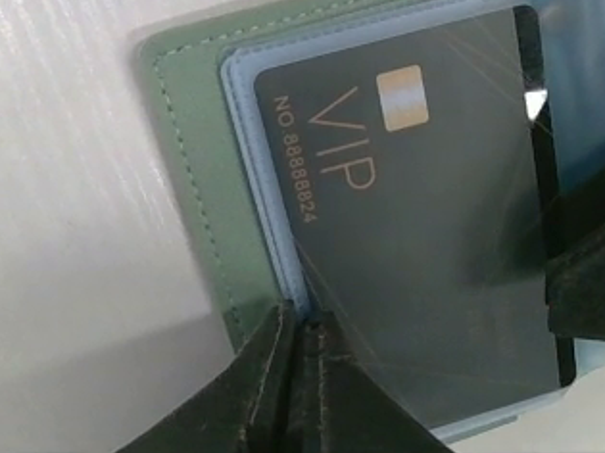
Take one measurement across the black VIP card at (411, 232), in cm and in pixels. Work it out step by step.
Actual span: about 5.1 cm
Edges: (302, 260), (538, 200)
Apparent span = sqrt((538 - 302)^2 + (260 - 200)^2) = 244 px
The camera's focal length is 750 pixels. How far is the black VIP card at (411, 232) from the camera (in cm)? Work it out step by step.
Depth = focal length * actual span / apparent span = 750 * 5.1 / 244 = 15.7 cm
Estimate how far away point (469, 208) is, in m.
0.152
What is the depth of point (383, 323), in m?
0.155
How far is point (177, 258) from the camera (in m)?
0.144
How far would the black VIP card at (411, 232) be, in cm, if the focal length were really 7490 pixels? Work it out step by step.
Depth = focal length * actual span / apparent span = 7490 * 5.1 / 244 = 156.6 cm
